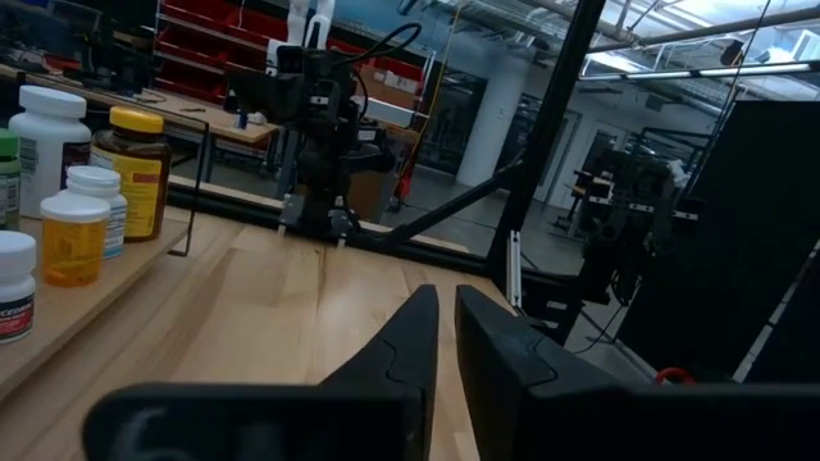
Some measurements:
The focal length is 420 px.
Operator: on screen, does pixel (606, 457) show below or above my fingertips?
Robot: Below.
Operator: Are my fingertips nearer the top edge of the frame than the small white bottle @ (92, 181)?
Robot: No.
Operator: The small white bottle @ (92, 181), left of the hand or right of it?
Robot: Left.
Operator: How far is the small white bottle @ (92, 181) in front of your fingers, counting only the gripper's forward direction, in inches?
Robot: 10.4 inches.
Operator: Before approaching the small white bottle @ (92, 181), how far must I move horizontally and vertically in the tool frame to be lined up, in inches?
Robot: Left by 11.7 inches, down by 1.0 inches.
